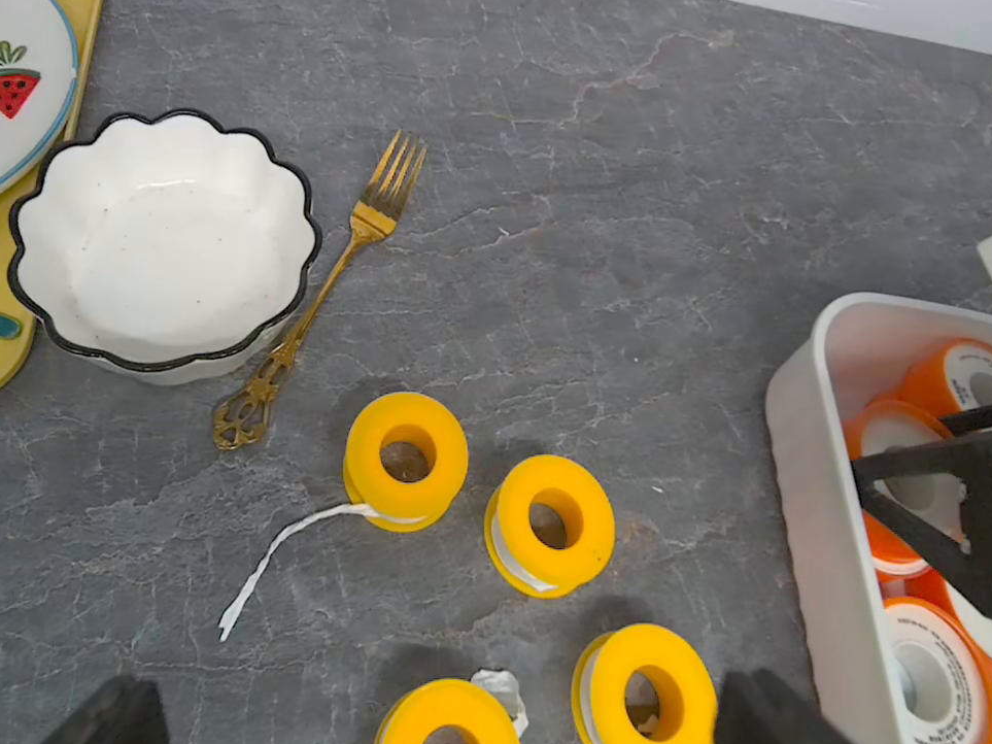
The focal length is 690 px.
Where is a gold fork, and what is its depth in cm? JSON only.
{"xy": [241, 416], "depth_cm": 34.0}
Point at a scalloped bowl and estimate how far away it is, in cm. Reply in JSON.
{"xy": [166, 232], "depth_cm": 37.2}
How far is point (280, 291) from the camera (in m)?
0.36
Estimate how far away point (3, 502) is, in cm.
30.5
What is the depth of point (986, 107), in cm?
59.6
